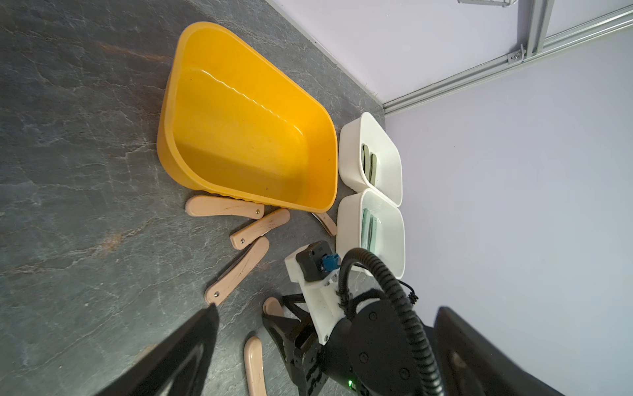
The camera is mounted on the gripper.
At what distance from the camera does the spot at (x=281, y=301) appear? Looks like 33.1 centimetres.
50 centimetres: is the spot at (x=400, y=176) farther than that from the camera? Yes
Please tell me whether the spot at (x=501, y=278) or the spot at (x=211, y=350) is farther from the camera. The spot at (x=501, y=278) is more distant.
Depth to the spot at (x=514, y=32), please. I'd estimate 54.8 centimetres.
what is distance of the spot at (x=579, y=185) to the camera The depth is 53.4 centimetres.
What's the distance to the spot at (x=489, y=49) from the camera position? Close to 60.1 centimetres.
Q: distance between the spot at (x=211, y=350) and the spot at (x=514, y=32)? 82.3 centimetres or so.
